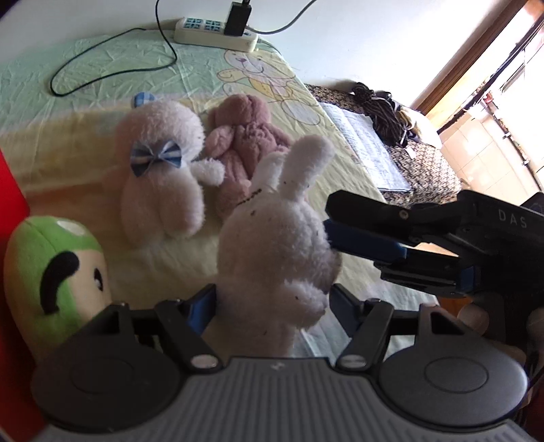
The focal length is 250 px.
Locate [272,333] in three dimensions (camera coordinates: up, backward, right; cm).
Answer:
(-5.3, -11.6, -0.4)

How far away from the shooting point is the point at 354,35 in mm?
566

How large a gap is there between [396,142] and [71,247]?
31.84 inches

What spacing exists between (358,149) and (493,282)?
526mm

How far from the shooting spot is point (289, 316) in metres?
0.115

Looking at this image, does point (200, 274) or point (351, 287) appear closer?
point (200, 274)

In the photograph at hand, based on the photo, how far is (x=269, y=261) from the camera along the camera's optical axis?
115 millimetres

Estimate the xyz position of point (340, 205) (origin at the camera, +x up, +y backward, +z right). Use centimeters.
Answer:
(1.0, -11.9, 2.9)

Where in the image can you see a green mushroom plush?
(51, 272)

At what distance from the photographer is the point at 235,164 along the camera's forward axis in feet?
0.712

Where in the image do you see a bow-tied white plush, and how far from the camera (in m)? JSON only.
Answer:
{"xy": [159, 170], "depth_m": 0.169}

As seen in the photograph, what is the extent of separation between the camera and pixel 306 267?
0.119m

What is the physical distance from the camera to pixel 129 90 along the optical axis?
25.4cm

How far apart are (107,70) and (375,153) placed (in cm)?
62.3

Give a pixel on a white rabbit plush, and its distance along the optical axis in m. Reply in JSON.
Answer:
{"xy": [278, 244], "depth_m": 0.114}

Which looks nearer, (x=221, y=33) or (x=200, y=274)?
(x=200, y=274)

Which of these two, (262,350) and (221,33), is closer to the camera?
(262,350)

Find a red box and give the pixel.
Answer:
(12, 211)

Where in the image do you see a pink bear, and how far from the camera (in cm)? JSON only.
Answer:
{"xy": [245, 143], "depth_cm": 22.5}

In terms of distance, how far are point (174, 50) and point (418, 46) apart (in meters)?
0.851

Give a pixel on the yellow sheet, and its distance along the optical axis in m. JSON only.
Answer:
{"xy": [352, 175], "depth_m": 0.334}

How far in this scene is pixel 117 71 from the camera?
0.263 metres

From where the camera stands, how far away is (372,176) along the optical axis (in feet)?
1.795
